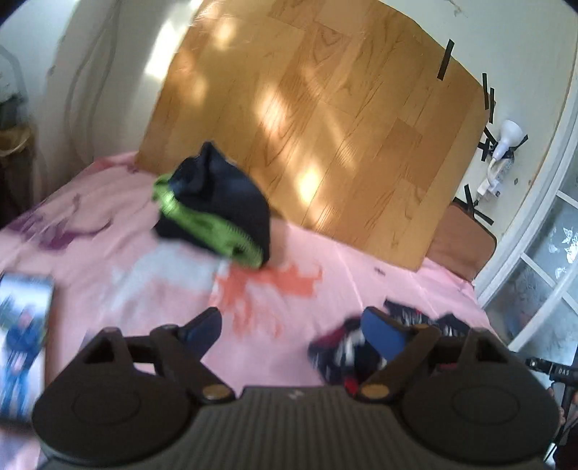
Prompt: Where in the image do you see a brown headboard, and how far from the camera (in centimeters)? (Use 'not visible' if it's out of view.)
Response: (x=462, y=239), 72 cm

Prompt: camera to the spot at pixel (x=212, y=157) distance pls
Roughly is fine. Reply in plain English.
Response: Around 42 cm.

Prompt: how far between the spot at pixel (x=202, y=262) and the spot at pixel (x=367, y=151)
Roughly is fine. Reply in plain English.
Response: ~44 cm

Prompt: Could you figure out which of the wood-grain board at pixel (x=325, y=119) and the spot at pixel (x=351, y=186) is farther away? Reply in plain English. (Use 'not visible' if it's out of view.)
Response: The spot at pixel (x=351, y=186) is farther.

